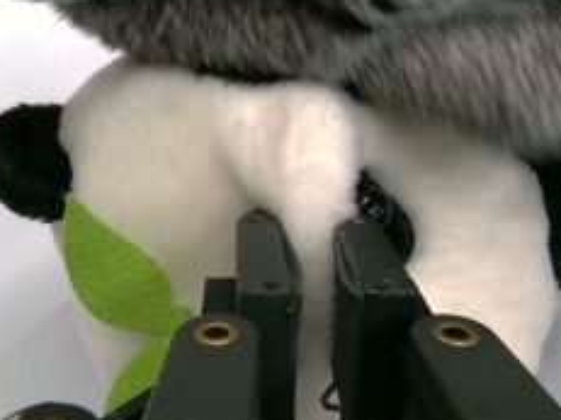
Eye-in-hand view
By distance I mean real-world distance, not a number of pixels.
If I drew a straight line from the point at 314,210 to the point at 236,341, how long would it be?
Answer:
0.034 meters
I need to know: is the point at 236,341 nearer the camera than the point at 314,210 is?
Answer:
yes
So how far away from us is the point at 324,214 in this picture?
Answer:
0.096 meters
